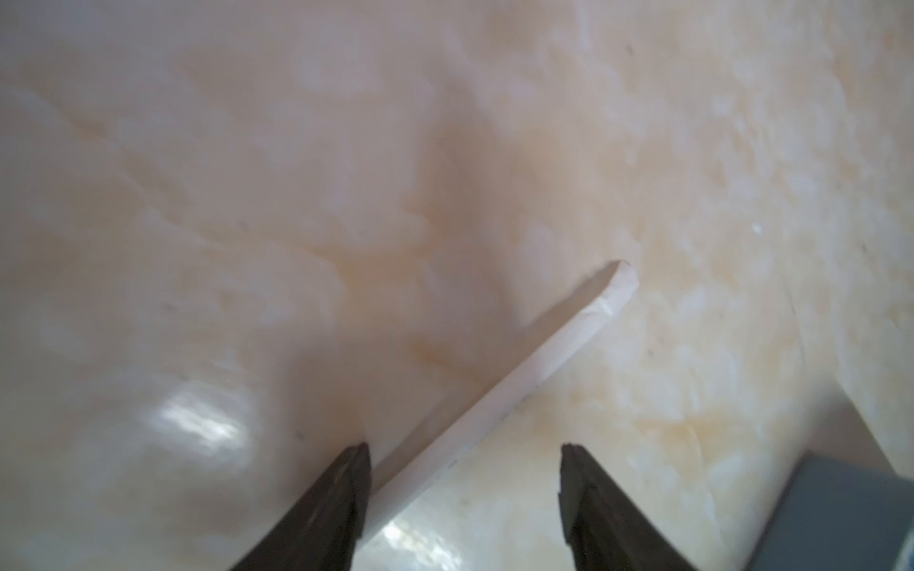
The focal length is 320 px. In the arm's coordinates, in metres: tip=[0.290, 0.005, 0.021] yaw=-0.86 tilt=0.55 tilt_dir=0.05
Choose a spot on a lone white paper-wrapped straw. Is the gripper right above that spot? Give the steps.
Lone white paper-wrapped straw: pixel (519, 390)
Where the gripper would land: (449, 446)
Error right in the image ≈ 0.025 m
Error up in the image ≈ 0.014 m
Image right, in the arm's axes = (cos(yaw), sin(yaw)) = (cos(-0.86), sin(-0.86)) = (0.652, -0.758)
Image up, in the arm's axes = (-sin(yaw), cos(yaw)) = (0.758, 0.652)
Move = error right * image right + error up * image up = 0.025 * (0.652, -0.758) + 0.014 * (0.758, 0.652) = (0.027, -0.010) m
Goal = tip + move = (0.290, 0.005) + (0.027, -0.010) = (0.317, -0.005) m
Distance to move = sqrt(0.027^2 + (-0.010)^2) = 0.029 m
Lined up (within 0.02 m)? 0.029 >= 0.02, so no
